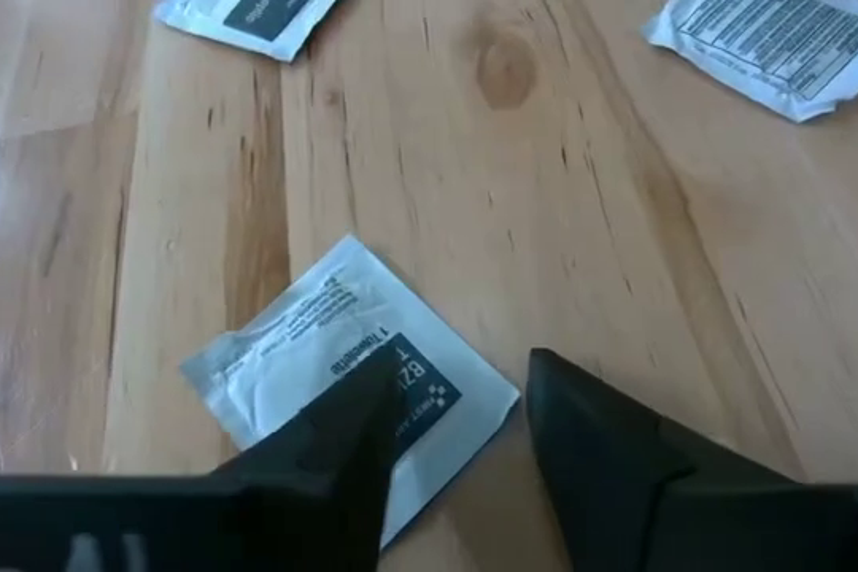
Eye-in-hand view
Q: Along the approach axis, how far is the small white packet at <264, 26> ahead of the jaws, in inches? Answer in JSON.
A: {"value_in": 2.4}
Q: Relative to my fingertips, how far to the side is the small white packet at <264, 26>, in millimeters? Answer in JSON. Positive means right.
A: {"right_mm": -54}
